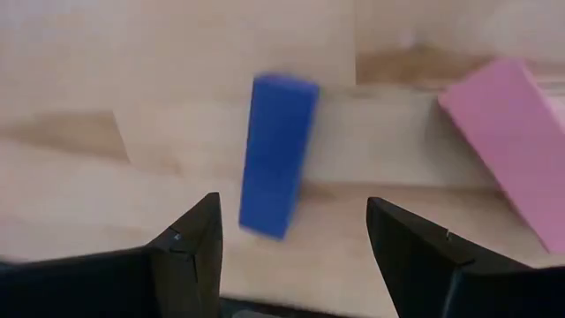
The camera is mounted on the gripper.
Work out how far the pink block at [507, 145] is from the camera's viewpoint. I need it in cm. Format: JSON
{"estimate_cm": 9.6}

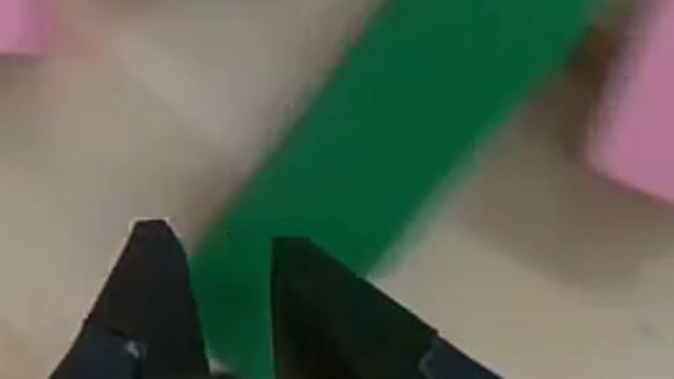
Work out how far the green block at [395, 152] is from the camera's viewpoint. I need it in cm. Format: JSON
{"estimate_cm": 11.7}

